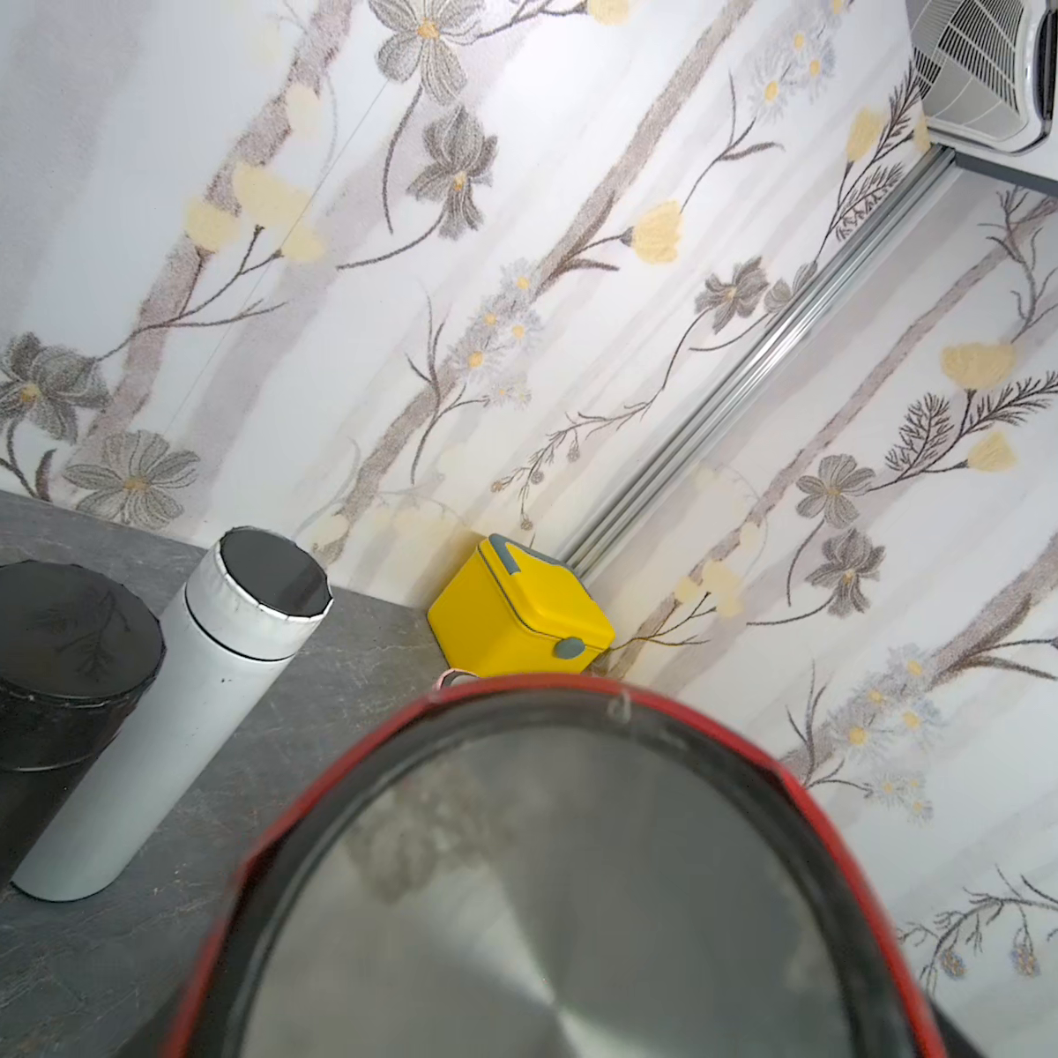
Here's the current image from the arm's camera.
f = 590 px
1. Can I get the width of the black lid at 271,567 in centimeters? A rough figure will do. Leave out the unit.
6
